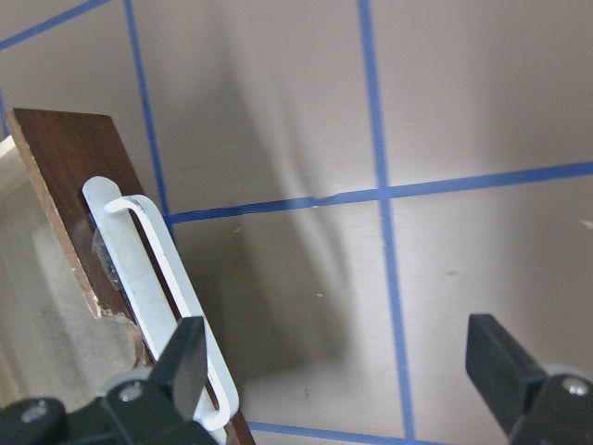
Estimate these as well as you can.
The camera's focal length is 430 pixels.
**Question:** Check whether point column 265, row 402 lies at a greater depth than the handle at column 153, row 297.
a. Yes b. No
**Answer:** a. Yes

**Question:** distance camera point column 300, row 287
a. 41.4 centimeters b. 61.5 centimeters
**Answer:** a. 41.4 centimeters

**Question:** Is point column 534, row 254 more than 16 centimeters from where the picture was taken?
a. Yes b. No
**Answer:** a. Yes

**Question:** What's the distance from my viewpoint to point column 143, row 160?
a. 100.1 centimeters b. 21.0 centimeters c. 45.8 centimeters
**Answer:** c. 45.8 centimeters

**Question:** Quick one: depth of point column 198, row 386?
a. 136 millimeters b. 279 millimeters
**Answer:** a. 136 millimeters

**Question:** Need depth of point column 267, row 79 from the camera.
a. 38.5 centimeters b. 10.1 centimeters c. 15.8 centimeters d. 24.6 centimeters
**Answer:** a. 38.5 centimeters

